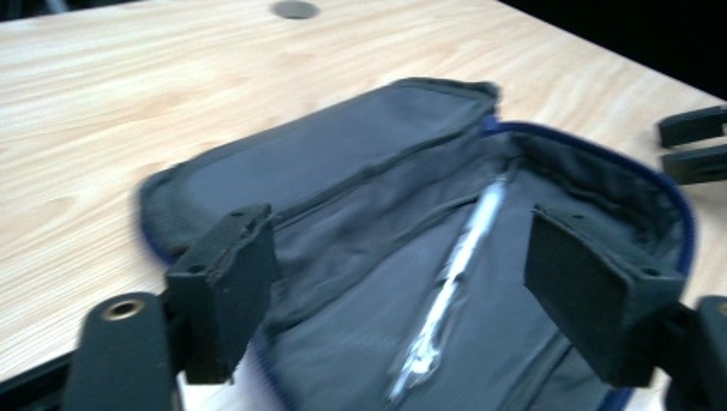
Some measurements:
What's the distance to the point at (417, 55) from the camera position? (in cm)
~36.1 centimetres
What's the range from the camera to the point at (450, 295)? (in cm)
~18.4 centimetres
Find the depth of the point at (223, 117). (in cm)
~26.9 centimetres
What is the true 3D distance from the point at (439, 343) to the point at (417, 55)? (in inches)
~11.2 inches
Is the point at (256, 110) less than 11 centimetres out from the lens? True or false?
false
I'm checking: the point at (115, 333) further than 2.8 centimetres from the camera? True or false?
true
